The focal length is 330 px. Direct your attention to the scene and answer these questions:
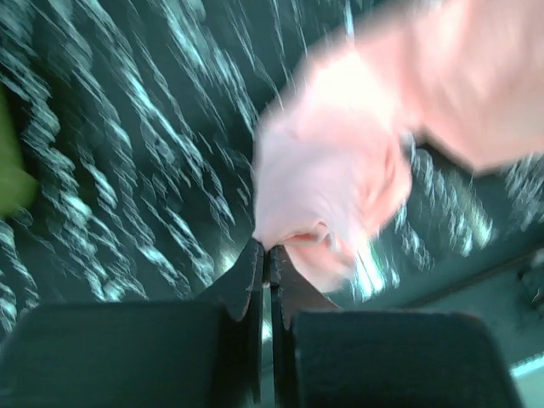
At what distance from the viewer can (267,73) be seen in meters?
0.484

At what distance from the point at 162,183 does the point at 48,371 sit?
1.593 feet

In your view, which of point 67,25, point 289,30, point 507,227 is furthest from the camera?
point 67,25

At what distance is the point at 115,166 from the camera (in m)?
0.499

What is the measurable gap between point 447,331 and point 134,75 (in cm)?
56.5

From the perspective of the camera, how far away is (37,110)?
1.687 feet

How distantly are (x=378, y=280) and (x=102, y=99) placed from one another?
491 mm

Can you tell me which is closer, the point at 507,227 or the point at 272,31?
the point at 507,227

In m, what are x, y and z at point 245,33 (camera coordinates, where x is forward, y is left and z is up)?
(0.490, 0.042, 0.258)

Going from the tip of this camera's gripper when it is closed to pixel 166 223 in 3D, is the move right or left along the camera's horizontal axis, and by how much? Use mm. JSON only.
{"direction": "left", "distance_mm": 156}

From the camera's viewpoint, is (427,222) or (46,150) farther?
(46,150)

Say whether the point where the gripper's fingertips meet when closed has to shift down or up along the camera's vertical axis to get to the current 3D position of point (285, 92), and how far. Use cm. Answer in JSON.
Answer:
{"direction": "up", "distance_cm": 18.6}

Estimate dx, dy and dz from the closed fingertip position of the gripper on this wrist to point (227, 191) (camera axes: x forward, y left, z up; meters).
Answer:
(0.333, 0.065, 0.042)

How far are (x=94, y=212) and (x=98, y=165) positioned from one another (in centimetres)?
7.1

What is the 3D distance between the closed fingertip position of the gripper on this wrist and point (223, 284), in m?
0.057

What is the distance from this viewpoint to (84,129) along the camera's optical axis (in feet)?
1.659

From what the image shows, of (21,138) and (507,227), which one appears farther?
(21,138)

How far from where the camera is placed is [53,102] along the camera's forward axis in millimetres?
512

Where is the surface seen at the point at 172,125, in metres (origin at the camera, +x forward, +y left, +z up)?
(0.493, 0.151, 0.122)

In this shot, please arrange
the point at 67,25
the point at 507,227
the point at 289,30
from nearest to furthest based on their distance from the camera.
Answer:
1. the point at 507,227
2. the point at 289,30
3. the point at 67,25

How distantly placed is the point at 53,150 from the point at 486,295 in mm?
667

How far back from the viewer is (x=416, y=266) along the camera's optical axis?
1.492 ft

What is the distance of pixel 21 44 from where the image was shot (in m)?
0.522

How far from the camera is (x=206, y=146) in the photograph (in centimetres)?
48.7

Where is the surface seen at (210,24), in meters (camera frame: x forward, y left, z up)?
(0.496, 0.095, 0.276)

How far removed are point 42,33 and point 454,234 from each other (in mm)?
692

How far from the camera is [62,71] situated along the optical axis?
51.3cm
